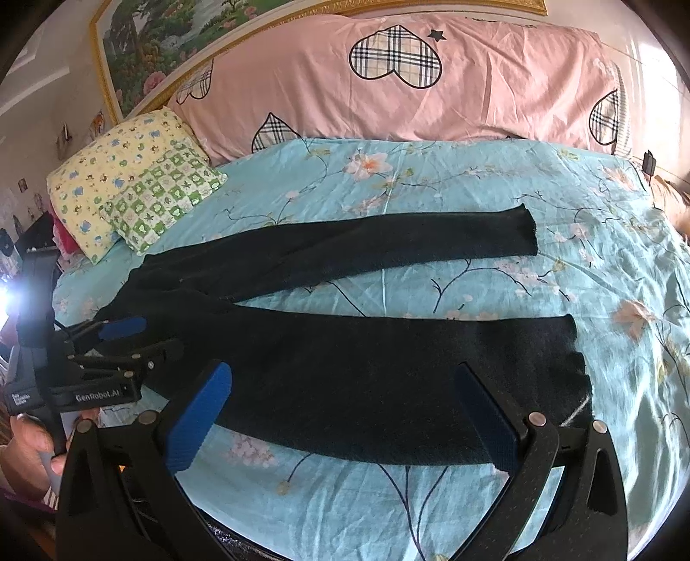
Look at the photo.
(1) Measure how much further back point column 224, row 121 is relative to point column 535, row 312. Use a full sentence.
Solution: Along the depth axis, point column 224, row 121 lies beyond point column 535, row 312 by 42.4 centimeters.
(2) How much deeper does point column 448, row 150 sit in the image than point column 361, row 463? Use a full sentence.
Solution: The additional distance from the camera to point column 448, row 150, beyond point column 361, row 463, is 31.8 centimeters.
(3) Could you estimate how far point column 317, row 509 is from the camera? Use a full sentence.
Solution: The camera is separated from point column 317, row 509 by 12.4 centimeters.
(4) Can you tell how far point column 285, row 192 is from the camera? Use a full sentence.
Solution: From the lens, point column 285, row 192 is about 49.9 centimeters away.
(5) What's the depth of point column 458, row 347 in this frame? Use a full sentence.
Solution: The distance from the camera to point column 458, row 347 is 17.3 centimeters.
